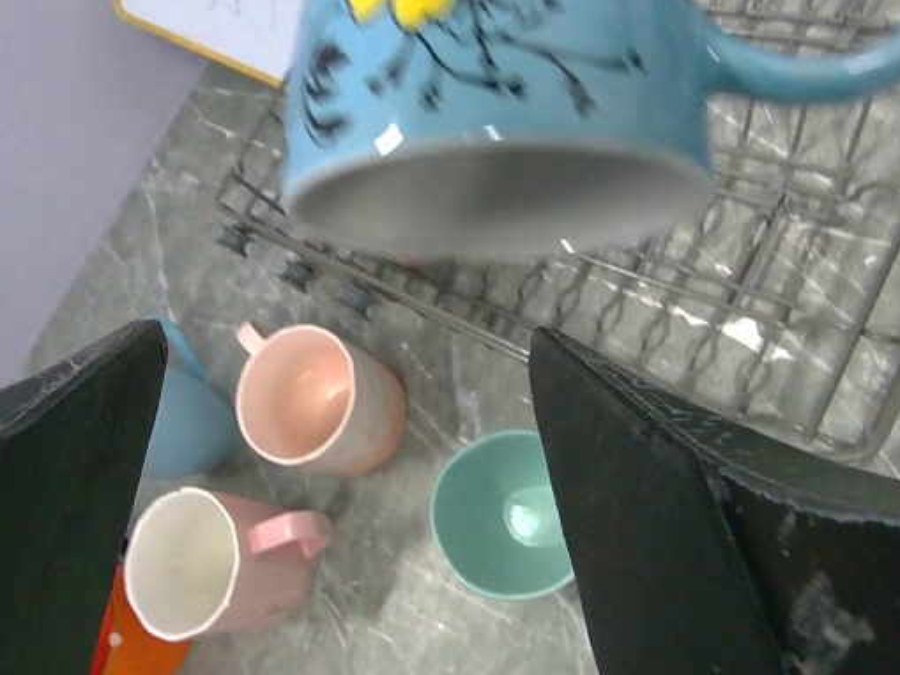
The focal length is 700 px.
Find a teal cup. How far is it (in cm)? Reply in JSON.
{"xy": [497, 525], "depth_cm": 41.9}
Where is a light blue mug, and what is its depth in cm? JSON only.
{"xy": [508, 64], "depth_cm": 10.7}
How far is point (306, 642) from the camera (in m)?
0.461
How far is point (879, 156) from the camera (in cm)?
40.4
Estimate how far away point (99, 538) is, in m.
0.116
